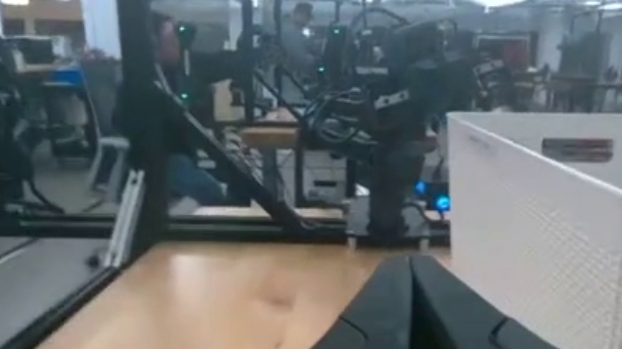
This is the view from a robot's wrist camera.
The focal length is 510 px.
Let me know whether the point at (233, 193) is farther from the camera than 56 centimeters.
Yep
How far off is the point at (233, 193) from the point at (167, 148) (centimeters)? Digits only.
11.8
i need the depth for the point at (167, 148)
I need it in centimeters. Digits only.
78.7
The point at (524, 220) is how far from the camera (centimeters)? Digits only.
29.4
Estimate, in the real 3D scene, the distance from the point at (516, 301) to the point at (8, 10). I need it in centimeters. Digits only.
542.1
